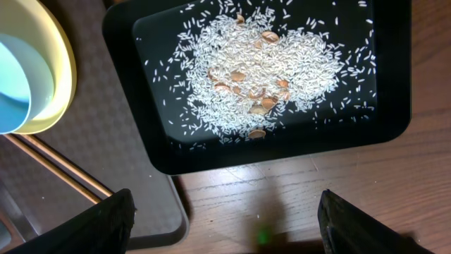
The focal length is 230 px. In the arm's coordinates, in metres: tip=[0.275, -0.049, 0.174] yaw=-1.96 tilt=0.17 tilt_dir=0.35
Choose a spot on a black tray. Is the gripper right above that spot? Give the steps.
Black tray: pixel (307, 137)
Going straight down, the gripper lands at: (241, 110)
Offset right in the image ≈ 0.078 m
Offset up in the image ≈ -0.030 m
Image right, in the arm's axes = (cos(yaw), sin(yaw)) = (cos(-1.96), sin(-1.96)) = (-0.379, -0.925)
Image up, in the arm's axes = (-sin(yaw), cos(yaw)) = (0.925, -0.379)
Move = offset right · image right + offset up · image up = 0.078 · (-0.379, -0.925) + (-0.030) · (0.925, -0.379) = (-0.057, -0.061) m
New position = tip + move = (0.275, -0.049) + (-0.057, -0.061) = (0.218, -0.110) m
Distance to move = √((-0.057)² + (-0.061)²) = 0.083 m
Lined up (within 0.02 m)? 0.083 ≥ 0.02, so no
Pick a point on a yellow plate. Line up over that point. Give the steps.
Yellow plate: pixel (29, 22)
Going straight down, the gripper lands at: (241, 110)
Offset right in the image ≈ -0.249 m
Offset up in the image ≈ 0.096 m
Image right, in the arm's axes = (cos(yaw), sin(yaw)) = (cos(-1.96), sin(-1.96)) = (-0.379, -0.925)
Image up, in the arm's axes = (-sin(yaw), cos(yaw)) = (0.925, -0.379)
Move = offset right · image right + offset up · image up = -0.249 · (-0.379, -0.925) + 0.096 · (0.925, -0.379) = (0.183, 0.194) m
New position = tip + move = (0.275, -0.049) + (0.183, 0.194) = (0.458, 0.145) m
Distance to move = √(0.183² + 0.194²) = 0.267 m
Lined up before moving (within 0.02 m)? 0.267 ≥ 0.02, so no
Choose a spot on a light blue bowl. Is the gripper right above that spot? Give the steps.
Light blue bowl: pixel (21, 91)
Going straight down, the gripper lands at: (241, 110)
Offset right in the image ≈ -0.287 m
Offset up in the image ≈ 0.014 m
Image right, in the arm's axes = (cos(yaw), sin(yaw)) = (cos(-1.96), sin(-1.96)) = (-0.379, -0.925)
Image up, in the arm's axes = (-sin(yaw), cos(yaw)) = (0.925, -0.379)
Move = offset right · image right + offset up · image up = -0.287 · (-0.379, -0.925) + 0.014 · (0.925, -0.379) = (0.122, 0.260) m
New position = tip + move = (0.275, -0.049) + (0.122, 0.260) = (0.397, 0.211) m
Distance to move = √(0.122² + 0.260²) = 0.287 m
Lined up (within 0.02 m)? 0.287 ≥ 0.02, so no
